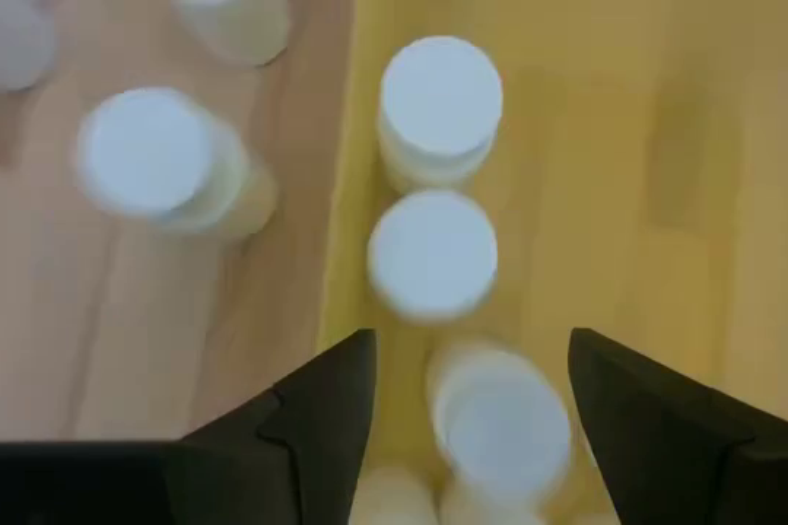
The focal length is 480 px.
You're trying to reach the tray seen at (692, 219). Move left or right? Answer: right
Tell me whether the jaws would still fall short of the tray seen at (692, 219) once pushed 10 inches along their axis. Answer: no
